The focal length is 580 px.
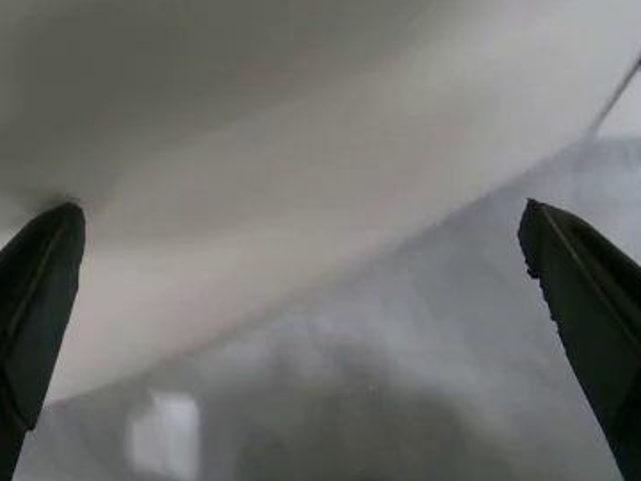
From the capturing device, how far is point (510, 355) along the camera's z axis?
61.2cm

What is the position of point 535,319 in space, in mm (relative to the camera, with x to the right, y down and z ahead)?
(210, 78, 600)

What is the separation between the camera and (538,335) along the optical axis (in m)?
0.600

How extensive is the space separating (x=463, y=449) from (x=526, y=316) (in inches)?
6.07

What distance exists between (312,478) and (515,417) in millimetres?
241

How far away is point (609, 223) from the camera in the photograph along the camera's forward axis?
1.918ft

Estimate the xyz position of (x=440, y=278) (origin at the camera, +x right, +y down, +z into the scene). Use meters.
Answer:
(0.124, 0.040, 0.630)

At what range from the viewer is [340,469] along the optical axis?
2.220 ft

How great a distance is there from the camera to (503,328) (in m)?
0.615

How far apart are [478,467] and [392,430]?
0.093 m

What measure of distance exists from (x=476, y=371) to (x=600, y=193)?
0.213 m

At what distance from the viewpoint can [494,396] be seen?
2.024 ft

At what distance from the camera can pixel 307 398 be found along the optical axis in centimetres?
68.7

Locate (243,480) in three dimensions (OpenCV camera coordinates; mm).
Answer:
(-96, 294, 714)

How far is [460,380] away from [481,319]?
0.068 metres

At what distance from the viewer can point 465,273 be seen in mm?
626

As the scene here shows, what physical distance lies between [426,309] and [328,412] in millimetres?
166

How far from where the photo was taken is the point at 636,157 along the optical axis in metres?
0.574
